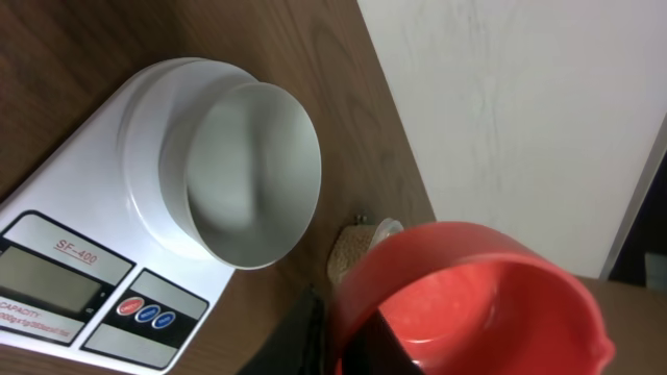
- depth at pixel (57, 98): 19.0 centimetres.
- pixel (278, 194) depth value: 27.4 centimetres.
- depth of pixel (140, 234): 21.5 centimetres.
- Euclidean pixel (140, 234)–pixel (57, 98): 9.1 centimetres.
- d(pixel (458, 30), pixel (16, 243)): 46.8 centimetres.
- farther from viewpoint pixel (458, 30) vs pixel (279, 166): Pixel (458, 30).
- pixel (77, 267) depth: 19.0 centimetres.
